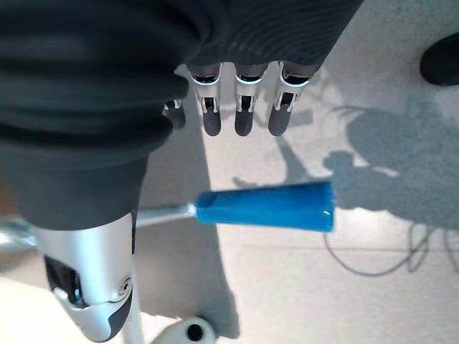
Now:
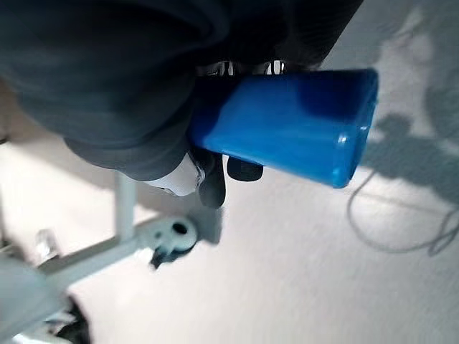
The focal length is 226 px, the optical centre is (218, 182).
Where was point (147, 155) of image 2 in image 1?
on the gripper
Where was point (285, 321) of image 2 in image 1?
out of view
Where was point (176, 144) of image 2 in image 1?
on the gripper
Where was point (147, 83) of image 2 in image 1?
on the gripper
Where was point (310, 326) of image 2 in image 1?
out of view
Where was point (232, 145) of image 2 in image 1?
moved
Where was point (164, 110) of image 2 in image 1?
on the gripper
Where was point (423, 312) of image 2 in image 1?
out of view
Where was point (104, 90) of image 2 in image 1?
on the gripper
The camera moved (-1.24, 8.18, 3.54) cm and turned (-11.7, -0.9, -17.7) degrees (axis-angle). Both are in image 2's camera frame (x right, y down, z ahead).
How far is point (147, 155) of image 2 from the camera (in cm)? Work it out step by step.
In image 1: it moves with the camera, so can't triangulate
Depth ≈ 7.3 cm
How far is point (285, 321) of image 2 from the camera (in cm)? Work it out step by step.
In image 1: out of view, so can't triangulate
Depth ≈ 48.8 cm
